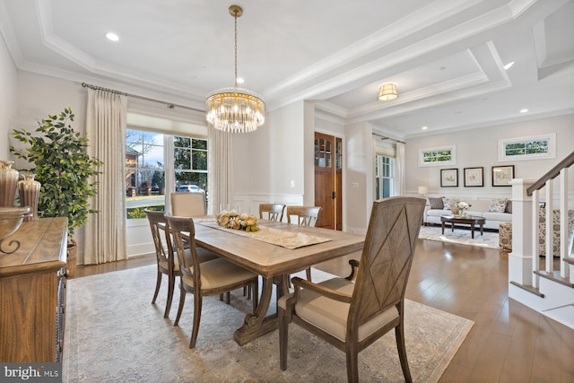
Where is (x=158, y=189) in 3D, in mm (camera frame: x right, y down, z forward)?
(-2328, -32, 4531)

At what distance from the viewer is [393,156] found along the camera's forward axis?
8133 mm

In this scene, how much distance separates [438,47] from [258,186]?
12.1ft

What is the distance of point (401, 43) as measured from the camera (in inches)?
115

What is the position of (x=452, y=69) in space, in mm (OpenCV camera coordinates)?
(2547, -1877, 3855)

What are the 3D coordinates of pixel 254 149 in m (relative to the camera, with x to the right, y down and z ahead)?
(-0.71, -0.91, 5.40)

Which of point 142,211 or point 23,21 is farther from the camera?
point 142,211

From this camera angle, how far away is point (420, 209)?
4.37ft

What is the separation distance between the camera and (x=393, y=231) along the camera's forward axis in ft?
3.92

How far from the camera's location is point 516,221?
2551mm

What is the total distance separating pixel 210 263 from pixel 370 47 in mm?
3070

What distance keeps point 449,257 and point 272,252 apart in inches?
145

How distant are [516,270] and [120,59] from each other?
537cm

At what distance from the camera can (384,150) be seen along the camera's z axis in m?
7.74

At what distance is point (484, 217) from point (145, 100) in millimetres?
7917

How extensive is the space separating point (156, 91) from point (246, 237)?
142 inches

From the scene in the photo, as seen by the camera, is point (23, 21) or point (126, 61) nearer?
point (23, 21)

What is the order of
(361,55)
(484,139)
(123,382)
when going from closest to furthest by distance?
(123,382), (361,55), (484,139)

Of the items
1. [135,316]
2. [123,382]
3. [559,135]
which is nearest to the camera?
[123,382]

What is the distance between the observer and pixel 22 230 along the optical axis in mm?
1487

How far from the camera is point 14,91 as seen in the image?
3.18m

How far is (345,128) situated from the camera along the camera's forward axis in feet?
20.7

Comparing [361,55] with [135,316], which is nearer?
[135,316]
